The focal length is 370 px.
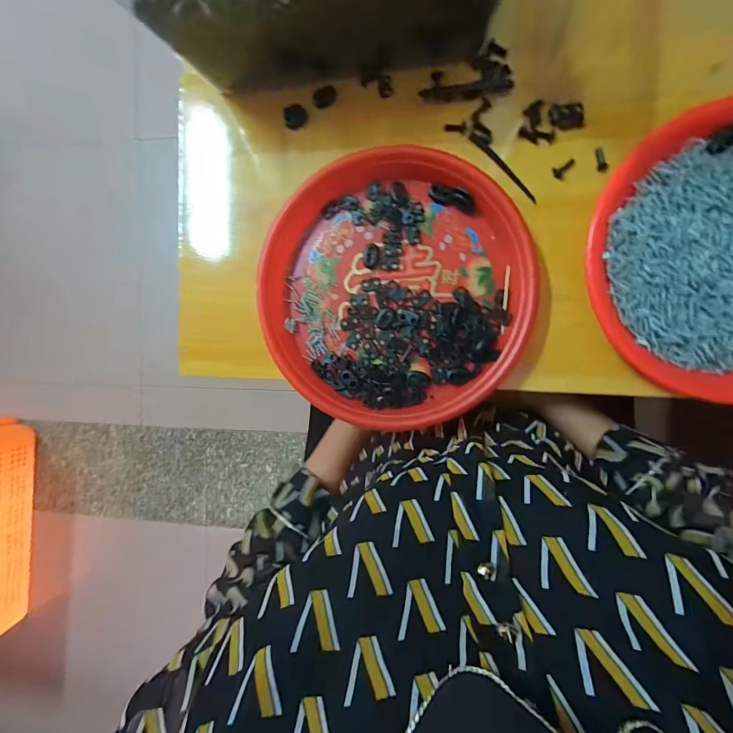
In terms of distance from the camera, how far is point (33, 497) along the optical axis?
3.347 feet

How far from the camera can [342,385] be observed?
351 mm

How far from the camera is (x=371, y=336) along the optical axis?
350 mm

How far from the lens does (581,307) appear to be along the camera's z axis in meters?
0.31

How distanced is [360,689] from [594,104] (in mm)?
436

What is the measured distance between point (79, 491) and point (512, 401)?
1100 mm

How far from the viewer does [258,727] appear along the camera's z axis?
0.15 metres

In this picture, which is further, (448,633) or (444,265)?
(444,265)

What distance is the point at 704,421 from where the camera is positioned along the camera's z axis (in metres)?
0.70

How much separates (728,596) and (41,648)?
2121mm

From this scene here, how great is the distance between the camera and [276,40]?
326mm

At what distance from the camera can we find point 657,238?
0.29m

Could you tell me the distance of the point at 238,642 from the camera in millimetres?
186

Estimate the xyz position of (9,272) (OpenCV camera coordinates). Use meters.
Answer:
(-1.210, -0.317, 1.268)

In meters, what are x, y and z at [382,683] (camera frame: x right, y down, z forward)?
(0.007, 0.134, 0.158)

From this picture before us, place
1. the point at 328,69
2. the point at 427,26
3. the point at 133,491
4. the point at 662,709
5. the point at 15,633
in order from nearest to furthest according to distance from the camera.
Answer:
the point at 662,709, the point at 427,26, the point at 328,69, the point at 133,491, the point at 15,633

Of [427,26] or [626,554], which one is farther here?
[427,26]

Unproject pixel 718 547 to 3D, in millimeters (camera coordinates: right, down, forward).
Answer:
(240, 123, 255)

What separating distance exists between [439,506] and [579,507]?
7.1 centimetres

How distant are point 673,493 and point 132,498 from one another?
1.12 metres

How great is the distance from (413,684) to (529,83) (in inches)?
16.69

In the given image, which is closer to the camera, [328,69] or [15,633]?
[328,69]

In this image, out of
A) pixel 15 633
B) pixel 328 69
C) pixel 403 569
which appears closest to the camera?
pixel 403 569
